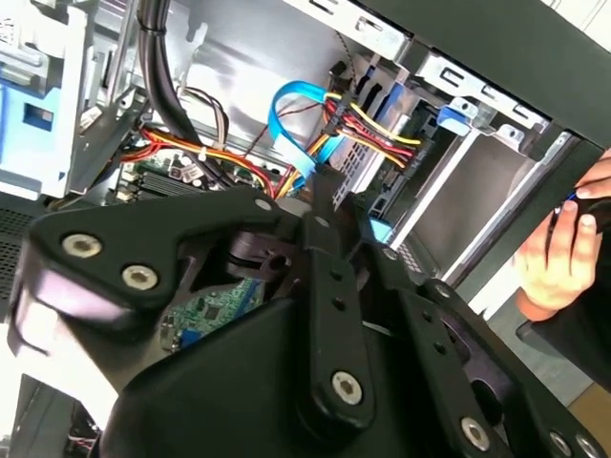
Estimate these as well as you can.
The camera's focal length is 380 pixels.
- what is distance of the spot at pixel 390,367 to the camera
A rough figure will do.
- around 3 in
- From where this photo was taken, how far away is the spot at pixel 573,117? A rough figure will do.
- around 8 in
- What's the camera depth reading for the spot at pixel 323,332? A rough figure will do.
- around 3 in
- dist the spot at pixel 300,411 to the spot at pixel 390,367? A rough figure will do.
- around 1 in
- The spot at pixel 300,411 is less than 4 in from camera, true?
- yes
